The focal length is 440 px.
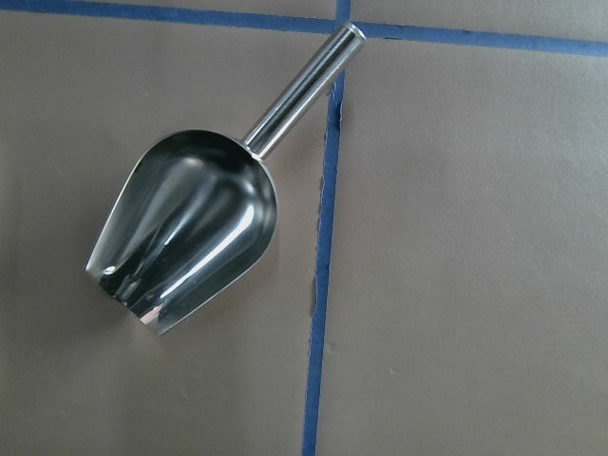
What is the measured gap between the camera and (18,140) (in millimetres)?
310

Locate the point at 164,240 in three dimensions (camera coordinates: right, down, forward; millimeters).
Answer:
(-92, 9, 289)

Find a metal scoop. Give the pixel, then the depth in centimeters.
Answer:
(190, 232), 28.9 centimeters

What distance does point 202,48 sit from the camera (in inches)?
12.10

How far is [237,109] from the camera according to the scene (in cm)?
31.0

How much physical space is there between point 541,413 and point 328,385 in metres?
0.16

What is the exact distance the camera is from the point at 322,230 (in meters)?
0.32

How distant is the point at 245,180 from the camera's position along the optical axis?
0.922ft

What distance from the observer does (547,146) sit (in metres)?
0.31

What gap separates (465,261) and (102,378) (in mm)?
277

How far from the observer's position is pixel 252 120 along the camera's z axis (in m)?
0.31

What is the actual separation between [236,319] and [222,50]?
0.627 ft

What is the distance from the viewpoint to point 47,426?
32.1cm

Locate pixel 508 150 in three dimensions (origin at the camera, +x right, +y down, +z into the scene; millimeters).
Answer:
(145, -54, 313)

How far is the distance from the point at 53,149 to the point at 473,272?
312 millimetres
